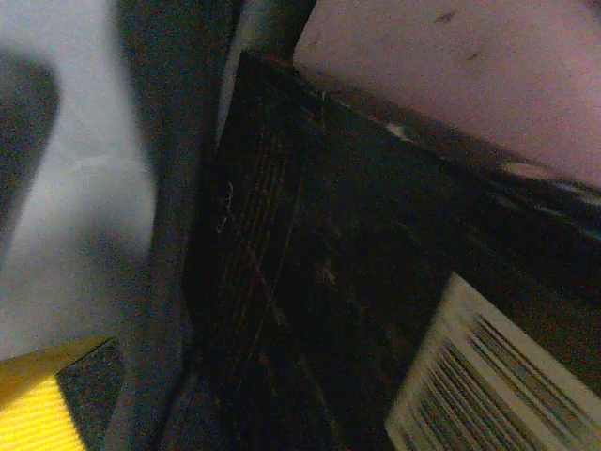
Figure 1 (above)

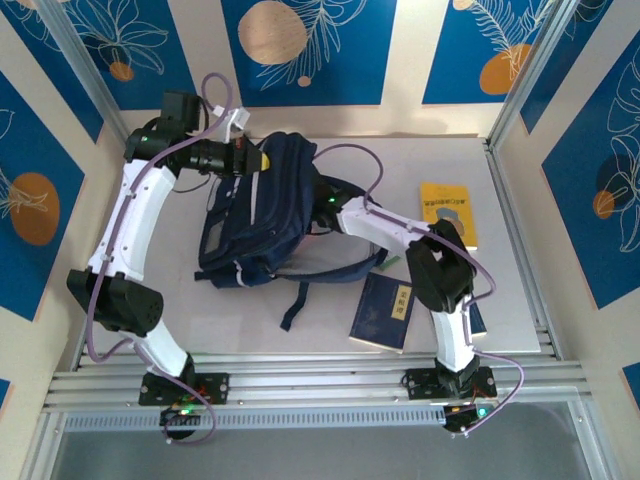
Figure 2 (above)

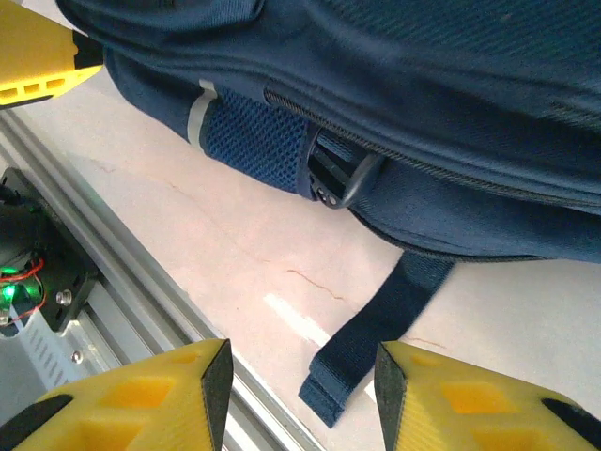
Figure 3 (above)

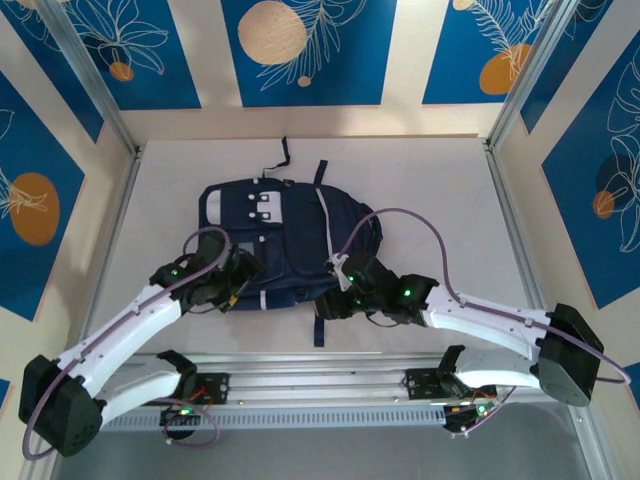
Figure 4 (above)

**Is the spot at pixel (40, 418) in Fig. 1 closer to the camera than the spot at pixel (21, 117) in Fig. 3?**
yes

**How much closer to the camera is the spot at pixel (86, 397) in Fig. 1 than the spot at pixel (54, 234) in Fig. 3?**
25.8 cm

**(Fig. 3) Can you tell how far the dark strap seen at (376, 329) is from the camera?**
19.1 cm

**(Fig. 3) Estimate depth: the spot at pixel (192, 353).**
8.1 cm

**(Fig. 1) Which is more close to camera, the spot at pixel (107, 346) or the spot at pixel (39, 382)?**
the spot at pixel (39, 382)

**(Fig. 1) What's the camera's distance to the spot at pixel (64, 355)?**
8.0 cm

